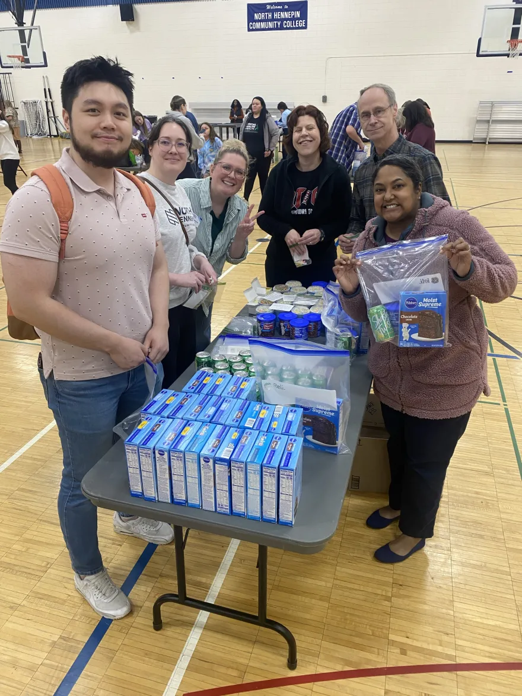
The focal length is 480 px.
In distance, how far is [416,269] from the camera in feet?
5.59

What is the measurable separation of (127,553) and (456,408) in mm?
1693

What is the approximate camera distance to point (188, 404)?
1646 mm

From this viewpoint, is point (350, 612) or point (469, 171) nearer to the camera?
point (350, 612)

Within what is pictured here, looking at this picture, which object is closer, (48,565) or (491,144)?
(48,565)

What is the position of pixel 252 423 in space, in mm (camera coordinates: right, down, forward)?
(-27, 241, 1524)

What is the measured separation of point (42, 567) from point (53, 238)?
1.67 meters

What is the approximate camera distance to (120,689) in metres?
1.77

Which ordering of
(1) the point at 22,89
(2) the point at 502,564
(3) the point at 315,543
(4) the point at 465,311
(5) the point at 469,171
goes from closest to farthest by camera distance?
(3) the point at 315,543
(4) the point at 465,311
(2) the point at 502,564
(5) the point at 469,171
(1) the point at 22,89

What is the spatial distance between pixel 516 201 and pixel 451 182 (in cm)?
194

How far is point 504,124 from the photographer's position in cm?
1598

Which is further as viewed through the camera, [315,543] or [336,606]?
[336,606]

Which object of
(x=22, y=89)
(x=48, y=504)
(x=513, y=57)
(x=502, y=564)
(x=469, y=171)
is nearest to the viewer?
(x=502, y=564)

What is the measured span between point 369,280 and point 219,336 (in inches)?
31.6

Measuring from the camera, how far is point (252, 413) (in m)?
1.59

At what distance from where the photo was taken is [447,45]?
15078mm

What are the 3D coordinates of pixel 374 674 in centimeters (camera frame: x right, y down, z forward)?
(43, 123, 181)

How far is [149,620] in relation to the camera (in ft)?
6.65

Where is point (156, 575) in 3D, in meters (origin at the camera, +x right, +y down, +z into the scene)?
(-0.49, 1.07, 2.25)

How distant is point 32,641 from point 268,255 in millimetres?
2482

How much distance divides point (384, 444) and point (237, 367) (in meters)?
1.01

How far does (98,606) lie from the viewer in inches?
80.0

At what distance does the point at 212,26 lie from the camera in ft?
53.6
